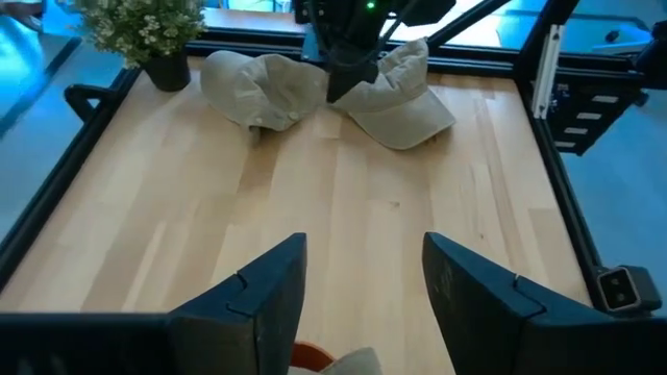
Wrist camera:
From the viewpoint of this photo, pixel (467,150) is 55 cm away.
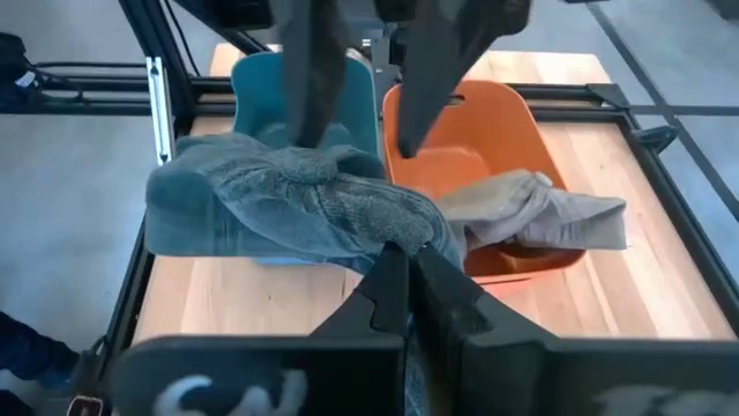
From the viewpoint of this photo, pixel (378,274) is 9 cm away.
